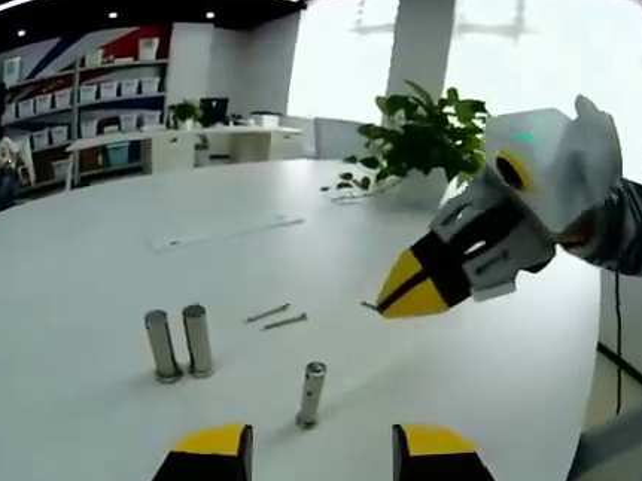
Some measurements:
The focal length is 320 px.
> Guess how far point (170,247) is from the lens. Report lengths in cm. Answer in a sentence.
The camera is separated from point (170,247) by 45.7 centimetres.
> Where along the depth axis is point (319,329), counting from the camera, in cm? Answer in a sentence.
From the viewpoint of this photo, point (319,329) is 32.4 centimetres away.
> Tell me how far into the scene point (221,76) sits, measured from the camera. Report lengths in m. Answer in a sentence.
Point (221,76) appears at a camera distance of 4.780 metres.
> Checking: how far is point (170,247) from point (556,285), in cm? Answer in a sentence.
distance from point (170,247) to point (556,285) is roughly 75.1 centimetres
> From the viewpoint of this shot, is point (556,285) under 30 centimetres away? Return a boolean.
false
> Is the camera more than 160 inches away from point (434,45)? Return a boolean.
false
